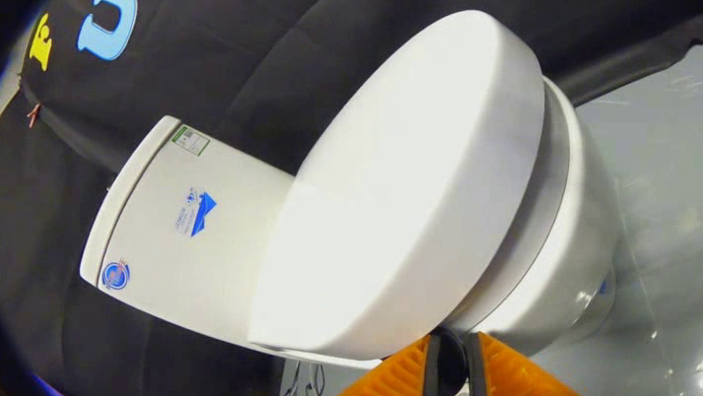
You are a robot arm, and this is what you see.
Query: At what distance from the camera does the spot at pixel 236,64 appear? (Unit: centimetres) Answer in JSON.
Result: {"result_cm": 66.4}
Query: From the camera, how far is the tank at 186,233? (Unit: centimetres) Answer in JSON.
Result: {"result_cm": 43.4}
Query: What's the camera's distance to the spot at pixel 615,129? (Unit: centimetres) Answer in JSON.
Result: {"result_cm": 38.7}
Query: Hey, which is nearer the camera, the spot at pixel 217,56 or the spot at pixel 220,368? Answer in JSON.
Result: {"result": "spot at pixel 217,56"}
